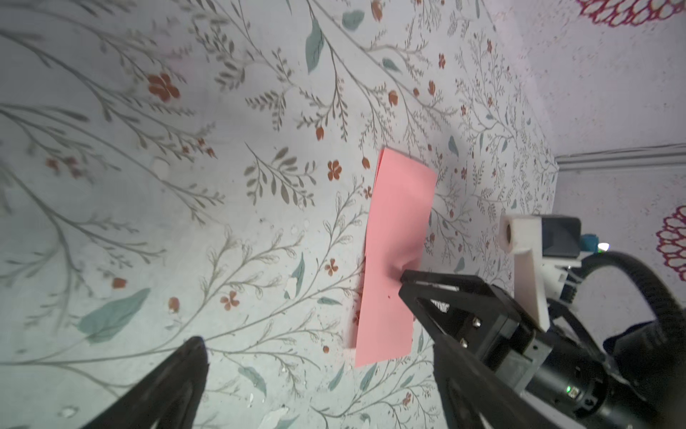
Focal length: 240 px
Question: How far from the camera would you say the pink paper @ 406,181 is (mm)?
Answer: 266 mm.

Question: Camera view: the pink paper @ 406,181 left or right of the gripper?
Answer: Right.

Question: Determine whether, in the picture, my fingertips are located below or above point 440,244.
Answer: Below.

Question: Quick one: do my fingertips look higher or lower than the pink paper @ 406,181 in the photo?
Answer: Lower.

